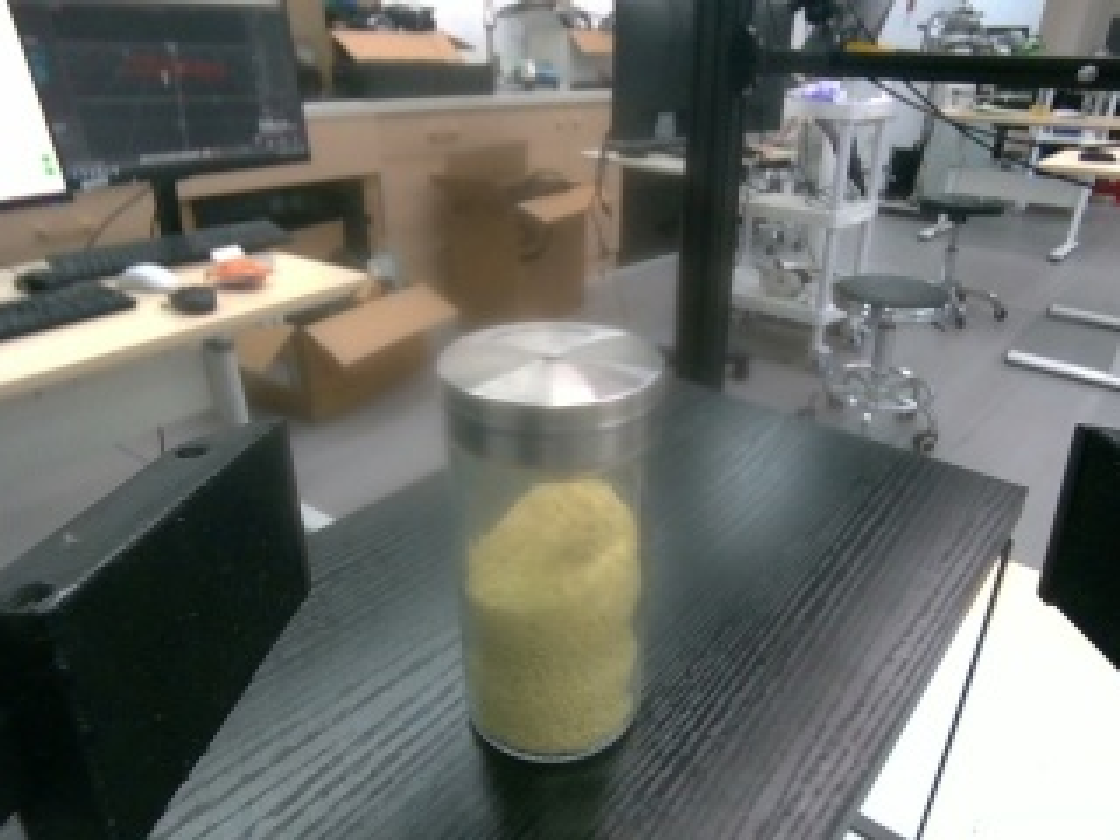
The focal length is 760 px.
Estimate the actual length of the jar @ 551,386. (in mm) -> 107 millimetres
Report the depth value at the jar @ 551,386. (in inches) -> 6.0 inches
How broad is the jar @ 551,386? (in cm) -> 4.0 centimetres
